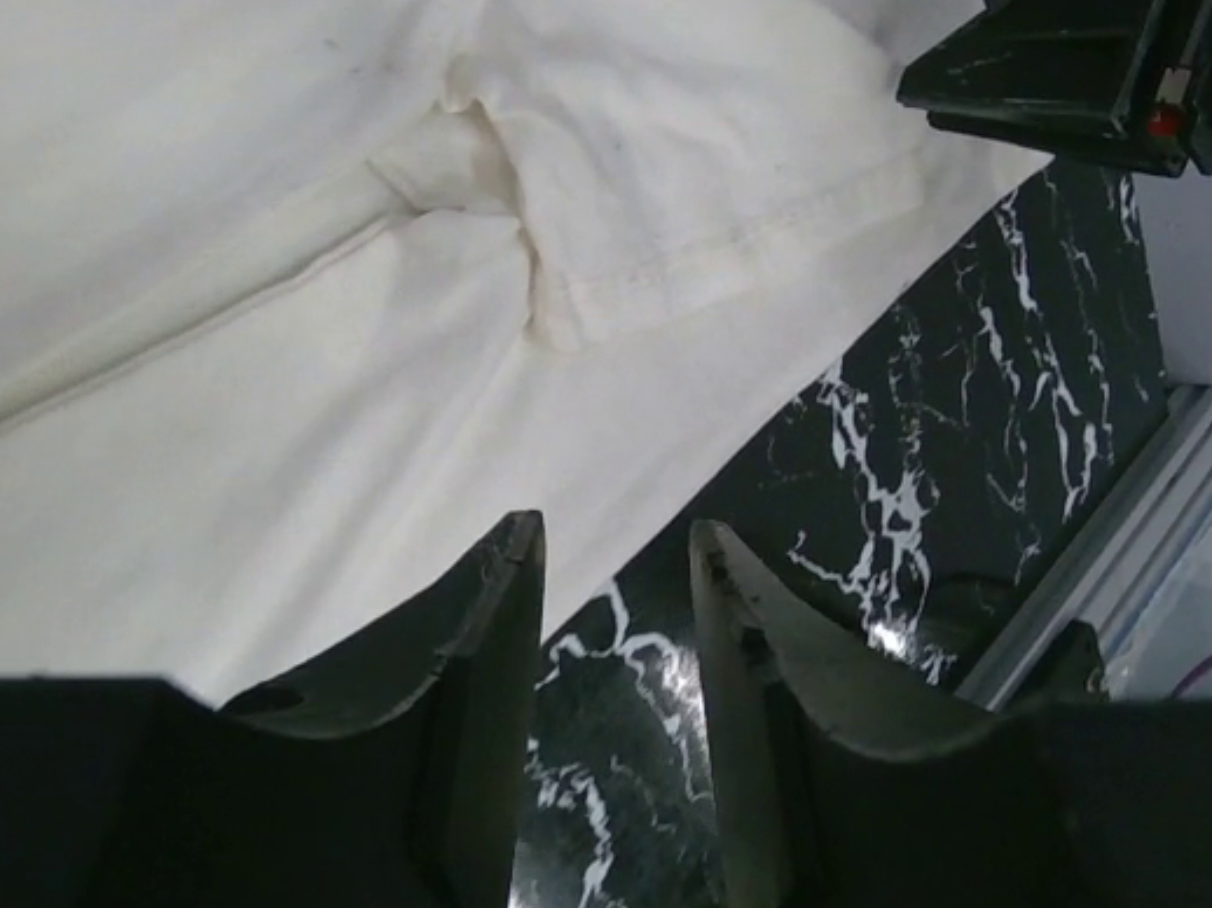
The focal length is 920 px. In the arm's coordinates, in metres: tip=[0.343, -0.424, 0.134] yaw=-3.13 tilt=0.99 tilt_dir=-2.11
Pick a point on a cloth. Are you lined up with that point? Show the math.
Cloth: pixel (347, 209)
Where the gripper would land if it went straight down: (347, 475)
Gap right in the image ≈ 0.000 m
Gap up in the image ≈ 0.068 m
Image right, in the arm's axes = (cos(yaw), sin(yaw)) = (cos(-3.13), sin(-3.13)) = (-1.000, -0.012)
Image up, in the arm's axes = (-sin(yaw), cos(yaw)) = (0.012, -1.000)
Move = gap right · image right + gap up · image up = 0.000 · (-1.000, -0.012) + 0.068 · (0.012, -1.000) = (0.001, -0.068) m
New position = tip + move = (0.343, -0.424) + (0.001, -0.068) = (0.344, -0.492) m
Length of the move = √(0.001² + (-0.068)²) = 0.068 m
Lined up (within 0.02 m)? 0.068 ≥ 0.02, so no
